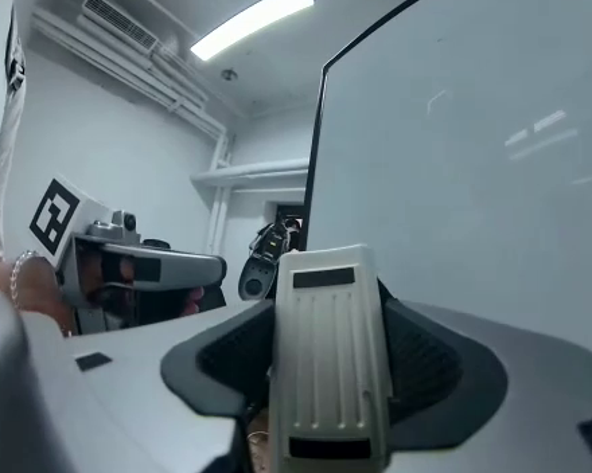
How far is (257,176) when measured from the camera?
231.6 cm

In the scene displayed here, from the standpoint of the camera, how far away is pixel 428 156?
0.569 feet

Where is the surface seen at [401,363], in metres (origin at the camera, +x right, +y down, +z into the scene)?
(0.040, 0.052, 0.070)

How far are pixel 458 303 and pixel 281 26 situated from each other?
2482 mm

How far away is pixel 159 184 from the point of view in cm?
240.7

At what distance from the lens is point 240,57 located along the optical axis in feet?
6.08

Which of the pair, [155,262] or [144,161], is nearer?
[155,262]

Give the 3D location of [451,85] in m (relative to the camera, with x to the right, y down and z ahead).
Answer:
(0.163, -0.159, 0.142)

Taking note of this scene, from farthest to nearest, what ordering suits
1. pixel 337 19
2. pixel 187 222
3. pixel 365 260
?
pixel 187 222, pixel 337 19, pixel 365 260

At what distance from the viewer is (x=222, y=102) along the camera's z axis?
254.9 centimetres

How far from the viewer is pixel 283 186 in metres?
2.51

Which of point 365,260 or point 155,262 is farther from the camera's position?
point 155,262

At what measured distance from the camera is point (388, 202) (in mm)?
219

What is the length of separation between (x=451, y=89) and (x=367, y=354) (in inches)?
9.98

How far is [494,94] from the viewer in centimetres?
10.6

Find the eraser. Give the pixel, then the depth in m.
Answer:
[324, 362], 0.084 m

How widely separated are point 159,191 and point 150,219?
0.38 m

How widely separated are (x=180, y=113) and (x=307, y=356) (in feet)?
10.25
